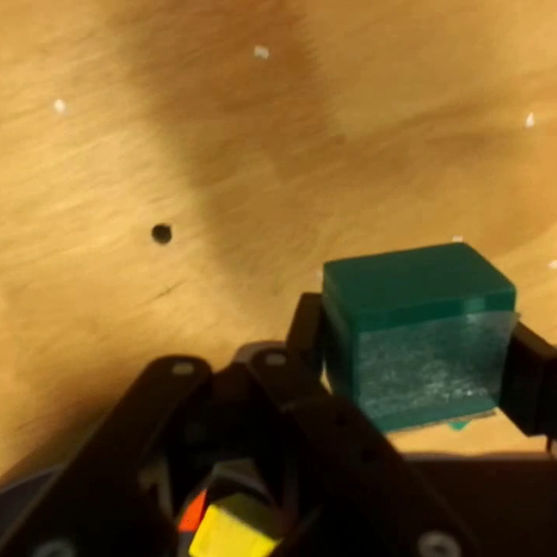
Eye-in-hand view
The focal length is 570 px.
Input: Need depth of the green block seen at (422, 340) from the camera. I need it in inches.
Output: 5.3 inches
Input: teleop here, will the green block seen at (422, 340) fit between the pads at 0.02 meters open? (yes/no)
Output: no
